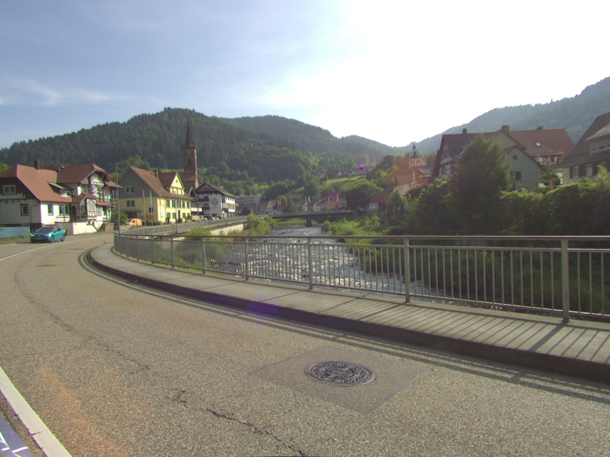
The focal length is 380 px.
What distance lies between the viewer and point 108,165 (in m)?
28.1

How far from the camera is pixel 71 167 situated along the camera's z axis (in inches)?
2406

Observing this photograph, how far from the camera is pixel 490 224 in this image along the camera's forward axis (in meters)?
39.5

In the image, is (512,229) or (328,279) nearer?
(328,279)

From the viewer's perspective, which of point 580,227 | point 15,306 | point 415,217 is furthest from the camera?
point 415,217

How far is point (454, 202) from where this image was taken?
4448cm

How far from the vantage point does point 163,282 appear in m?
10.9

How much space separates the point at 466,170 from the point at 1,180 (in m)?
58.2

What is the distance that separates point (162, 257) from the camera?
14.7 meters

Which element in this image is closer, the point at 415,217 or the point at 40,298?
the point at 40,298

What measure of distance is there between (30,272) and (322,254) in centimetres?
1352

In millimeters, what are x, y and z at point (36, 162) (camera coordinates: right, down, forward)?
(-39922, -9482, 55023)

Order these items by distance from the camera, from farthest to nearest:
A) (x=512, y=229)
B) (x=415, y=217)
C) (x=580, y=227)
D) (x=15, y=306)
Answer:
1. (x=415, y=217)
2. (x=512, y=229)
3. (x=580, y=227)
4. (x=15, y=306)

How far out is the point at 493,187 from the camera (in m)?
40.4

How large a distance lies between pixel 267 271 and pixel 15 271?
12.7 metres

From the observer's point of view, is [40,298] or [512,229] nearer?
[40,298]

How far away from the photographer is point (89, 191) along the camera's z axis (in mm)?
60341

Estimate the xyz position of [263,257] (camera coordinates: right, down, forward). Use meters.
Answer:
(-1.06, 0.73, 9.66)

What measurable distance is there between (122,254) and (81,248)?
1545cm

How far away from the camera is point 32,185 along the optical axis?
51135mm

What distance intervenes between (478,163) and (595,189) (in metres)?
11.0

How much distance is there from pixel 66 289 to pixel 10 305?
2881 millimetres

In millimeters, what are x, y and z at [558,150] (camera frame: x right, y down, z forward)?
(39143, -11723, 60308)
